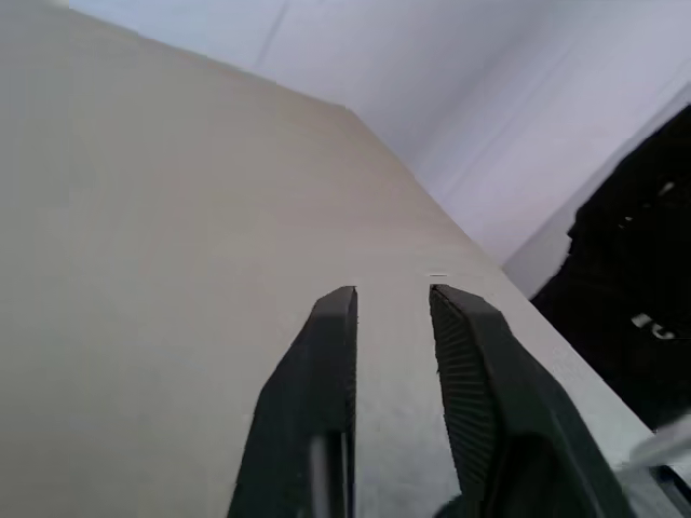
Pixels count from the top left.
Input: Work out how far the point at (484,144) is from the point at (282,55). I need it in centimetres.
Output: 54.2 centimetres
Input: What's the camera depth reading for the point at (341,358) (centimetres)?
Output: 6.9 centimetres
Input: Estimate the distance that separates the point at (598,311) and the point at (341,358). I need it in centimetres.
Output: 93.2 centimetres
Input: Next: the point at (484,144) or the point at (282,55), which is closer to the camera?
Output: The point at (282,55)
Input: The point at (598,311) — depth (centimetres)?
Output: 84.8 centimetres
Input: Tell which is farther away: the point at (271,45) or the point at (550,48).
Output: The point at (550,48)
